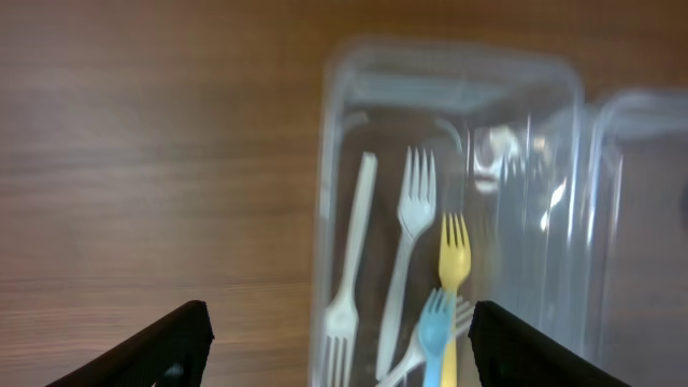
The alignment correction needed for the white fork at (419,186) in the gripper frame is 58 mm to the right and 41 mm down.
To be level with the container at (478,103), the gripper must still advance 205 mm.
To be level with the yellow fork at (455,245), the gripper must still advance 153 mm.
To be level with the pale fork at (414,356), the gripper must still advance 122 mm.
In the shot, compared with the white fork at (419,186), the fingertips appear lower.
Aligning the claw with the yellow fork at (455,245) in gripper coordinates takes 85 mm to the right and 81 mm down.
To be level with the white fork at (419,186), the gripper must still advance 174 mm.
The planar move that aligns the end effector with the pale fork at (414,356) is 56 mm to the right and 166 mm down.
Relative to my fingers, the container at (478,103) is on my right.
